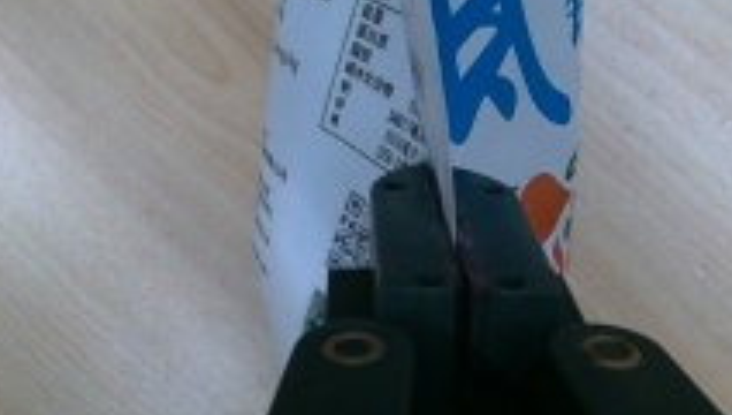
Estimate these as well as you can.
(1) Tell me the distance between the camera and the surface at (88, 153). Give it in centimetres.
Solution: 20.3
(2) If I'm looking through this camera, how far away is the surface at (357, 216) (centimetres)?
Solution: 13.1
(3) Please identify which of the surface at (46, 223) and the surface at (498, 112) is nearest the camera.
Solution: surface at (498, 112)
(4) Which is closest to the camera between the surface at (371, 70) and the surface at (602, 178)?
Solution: surface at (371, 70)
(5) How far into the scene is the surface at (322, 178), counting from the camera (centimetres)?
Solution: 12.9
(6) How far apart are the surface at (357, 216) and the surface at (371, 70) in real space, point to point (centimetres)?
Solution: 2.8
